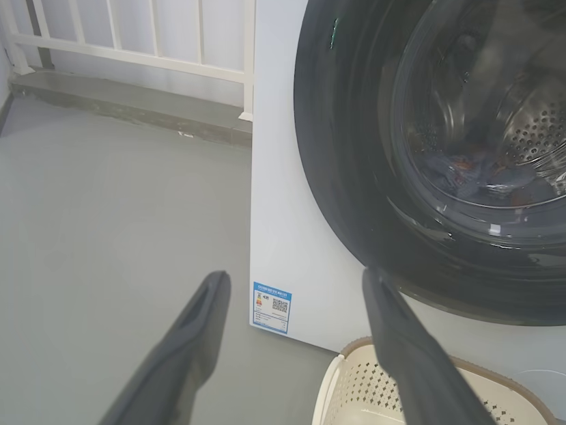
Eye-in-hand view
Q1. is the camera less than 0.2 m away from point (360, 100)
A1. no

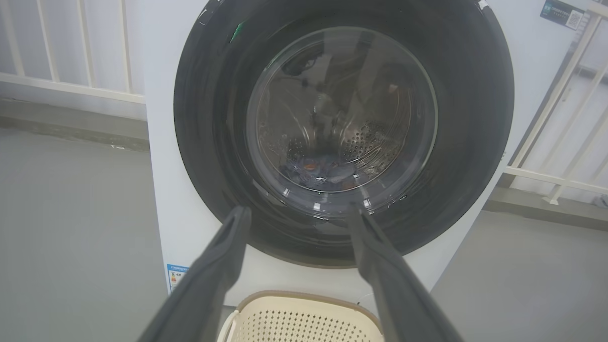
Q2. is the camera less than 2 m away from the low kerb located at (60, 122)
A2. yes

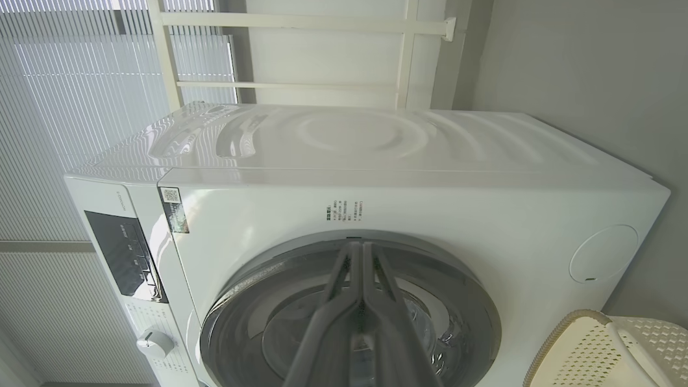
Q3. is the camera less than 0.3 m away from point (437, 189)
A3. no

